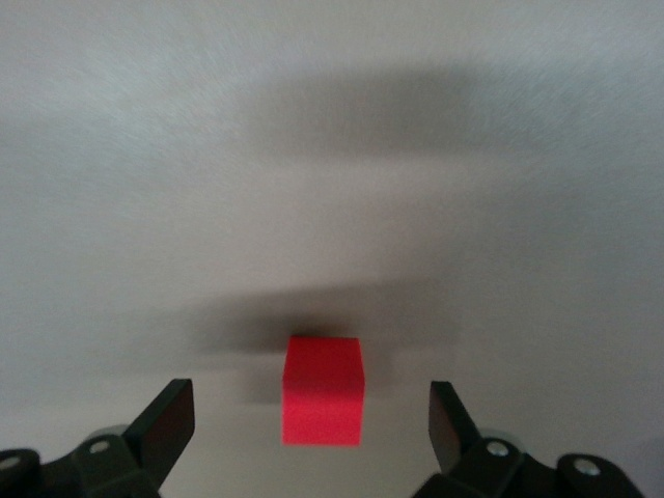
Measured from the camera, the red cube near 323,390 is 6.3 inches away.
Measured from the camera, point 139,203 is 6.5 inches away.
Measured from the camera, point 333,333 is 7.4 inches away.
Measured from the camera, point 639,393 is 7.8 inches away.
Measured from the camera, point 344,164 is 6.3 inches away.
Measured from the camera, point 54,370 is 7.5 inches away.
